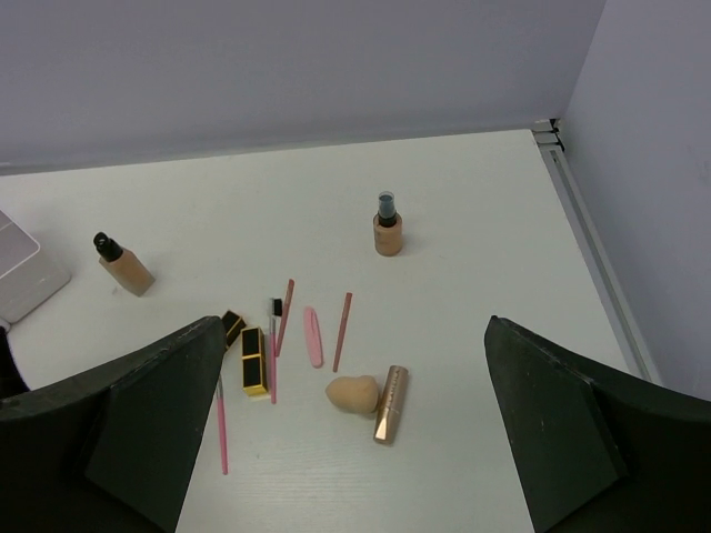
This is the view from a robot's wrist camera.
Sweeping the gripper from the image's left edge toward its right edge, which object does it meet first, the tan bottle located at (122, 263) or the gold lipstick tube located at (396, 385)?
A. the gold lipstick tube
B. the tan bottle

B

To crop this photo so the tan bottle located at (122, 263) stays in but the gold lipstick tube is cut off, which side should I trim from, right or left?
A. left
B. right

B

